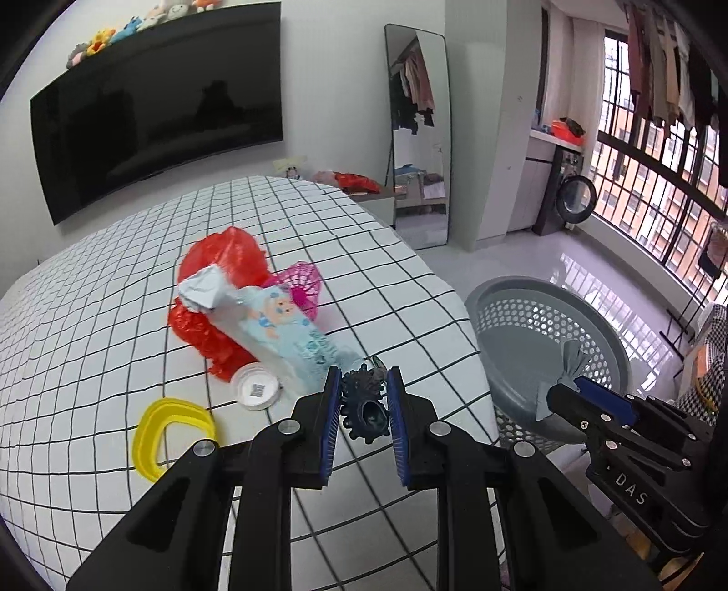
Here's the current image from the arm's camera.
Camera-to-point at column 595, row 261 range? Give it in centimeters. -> 186.2 cm
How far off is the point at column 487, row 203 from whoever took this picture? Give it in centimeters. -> 155.6 cm
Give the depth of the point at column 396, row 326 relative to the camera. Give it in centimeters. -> 26.2 cm
